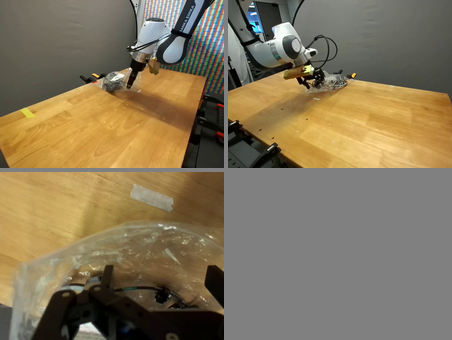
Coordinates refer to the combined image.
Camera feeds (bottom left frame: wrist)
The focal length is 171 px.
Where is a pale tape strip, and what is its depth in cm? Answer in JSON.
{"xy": [152, 197], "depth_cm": 16.0}
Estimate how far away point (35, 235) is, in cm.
21.7
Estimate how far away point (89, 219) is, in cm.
18.7
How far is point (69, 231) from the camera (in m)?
0.202
